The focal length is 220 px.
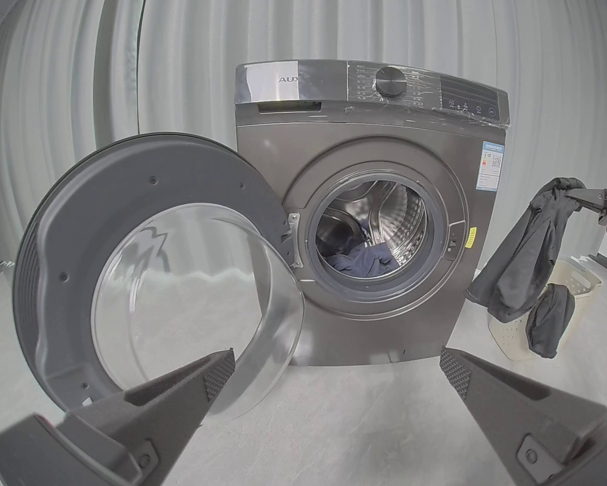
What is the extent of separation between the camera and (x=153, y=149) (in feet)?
0.65

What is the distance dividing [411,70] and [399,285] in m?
0.49

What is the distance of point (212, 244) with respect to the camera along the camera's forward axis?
0.964ft

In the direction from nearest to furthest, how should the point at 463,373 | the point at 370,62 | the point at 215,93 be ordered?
the point at 463,373 → the point at 370,62 → the point at 215,93

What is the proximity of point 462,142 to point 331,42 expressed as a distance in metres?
0.77

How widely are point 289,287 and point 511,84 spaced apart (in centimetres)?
141.0

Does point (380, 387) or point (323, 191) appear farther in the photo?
point (380, 387)

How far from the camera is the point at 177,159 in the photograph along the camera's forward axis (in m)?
0.22

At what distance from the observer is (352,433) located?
0.47m

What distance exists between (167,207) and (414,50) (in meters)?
1.09

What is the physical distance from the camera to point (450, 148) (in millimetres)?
369

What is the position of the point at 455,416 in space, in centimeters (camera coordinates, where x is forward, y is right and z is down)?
(44.2, 43.0, 52.0)

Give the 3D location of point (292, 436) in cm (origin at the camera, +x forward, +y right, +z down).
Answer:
(47.8, -4.5, 52.3)

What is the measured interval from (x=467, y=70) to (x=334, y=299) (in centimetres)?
123.7

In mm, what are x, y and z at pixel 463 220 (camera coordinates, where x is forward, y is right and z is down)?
(435, 375, -55)

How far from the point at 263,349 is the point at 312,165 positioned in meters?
0.37

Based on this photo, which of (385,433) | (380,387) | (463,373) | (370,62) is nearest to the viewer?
(463,373)

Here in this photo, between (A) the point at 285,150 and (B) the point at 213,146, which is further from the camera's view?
(A) the point at 285,150

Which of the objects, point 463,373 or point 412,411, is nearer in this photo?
point 463,373

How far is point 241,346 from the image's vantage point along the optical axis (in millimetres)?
390

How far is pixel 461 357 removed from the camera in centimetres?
7.3

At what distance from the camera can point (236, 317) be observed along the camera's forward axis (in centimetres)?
36.4

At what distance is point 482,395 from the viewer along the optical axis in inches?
2.16
